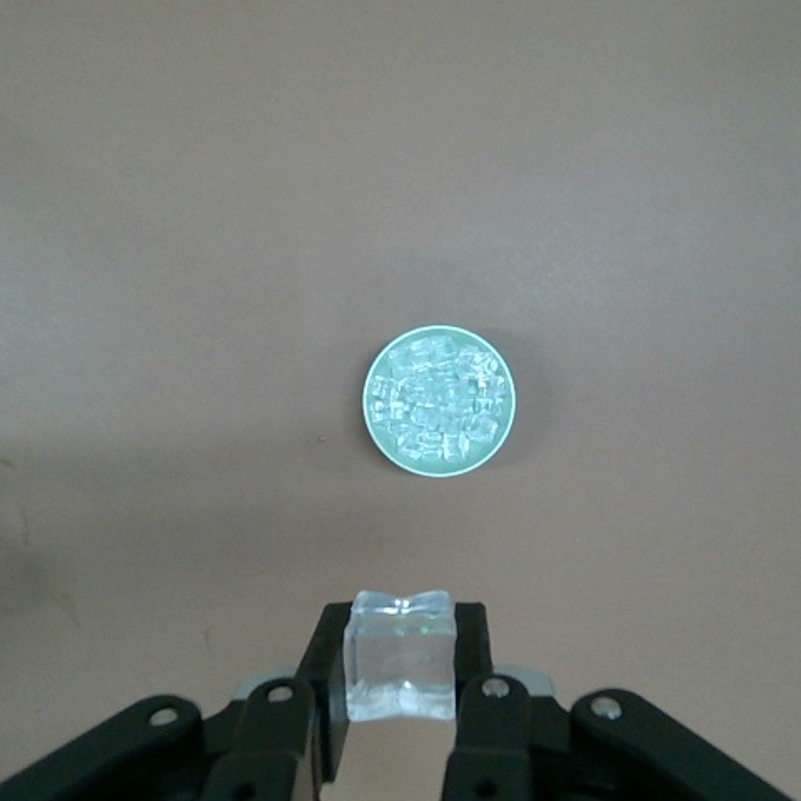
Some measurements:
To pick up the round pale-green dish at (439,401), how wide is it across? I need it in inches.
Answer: Approximately 5.3in
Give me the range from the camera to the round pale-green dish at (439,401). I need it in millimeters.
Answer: Approximately 580mm
